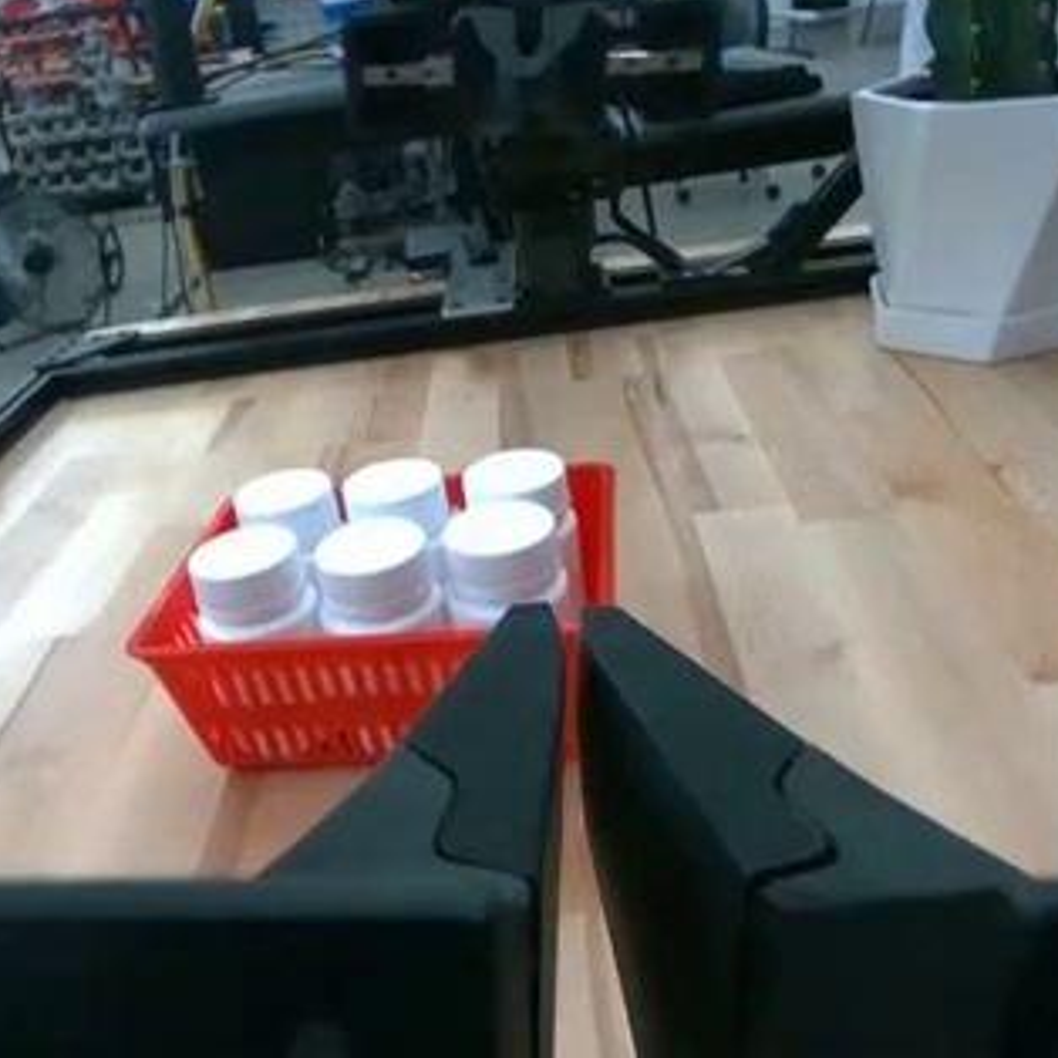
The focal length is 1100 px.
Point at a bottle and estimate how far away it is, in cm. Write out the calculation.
Pixel: (244, 567)
Edge pixels: (195, 592), (309, 576)
Span in the image = √((309 - 195)² + (592 - 576)²) = 115 px
True span ≈ 3.4 cm
Depth = focal length · true span / span in the image = 1100 · 3.4 / 115 = 32.5 cm
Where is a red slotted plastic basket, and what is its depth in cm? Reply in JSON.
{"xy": [311, 702], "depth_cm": 33.2}
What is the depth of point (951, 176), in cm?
53.9
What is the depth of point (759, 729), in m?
0.077
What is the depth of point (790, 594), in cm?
40.0
